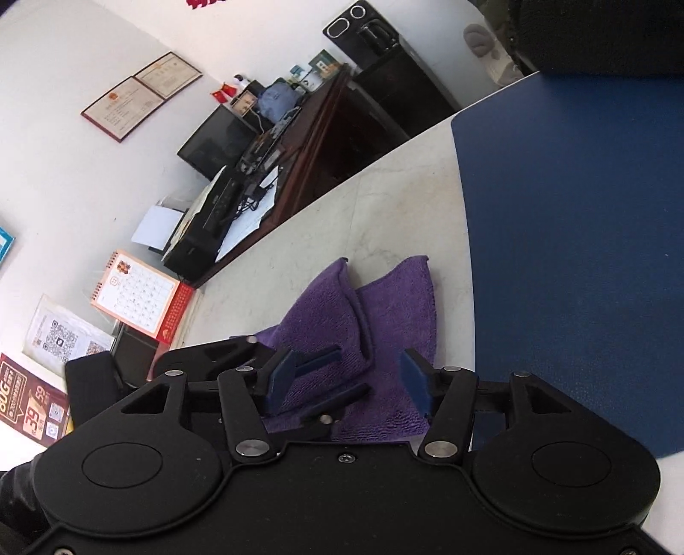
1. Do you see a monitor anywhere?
Yes
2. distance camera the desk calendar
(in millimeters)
686
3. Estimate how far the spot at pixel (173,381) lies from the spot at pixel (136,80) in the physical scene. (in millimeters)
1985
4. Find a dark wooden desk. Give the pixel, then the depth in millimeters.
(324,141), 1044 mm
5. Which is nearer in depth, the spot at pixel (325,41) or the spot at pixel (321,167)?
spot at pixel (321,167)
